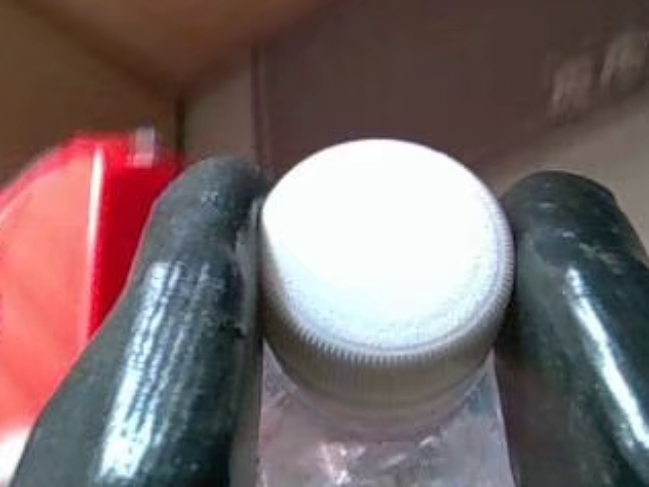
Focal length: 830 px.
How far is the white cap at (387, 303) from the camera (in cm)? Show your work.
Actual span ≈ 3.0 cm
Edge pixels: (387, 140), (387, 411)
Span in the image = 411 − 140 = 271 px
Distance = focal length × actual span ÷ span in the image = 830 × 3.0 ÷ 271 = 9.2 cm
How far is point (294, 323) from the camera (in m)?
0.081
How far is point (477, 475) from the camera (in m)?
0.105
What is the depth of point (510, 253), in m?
0.084
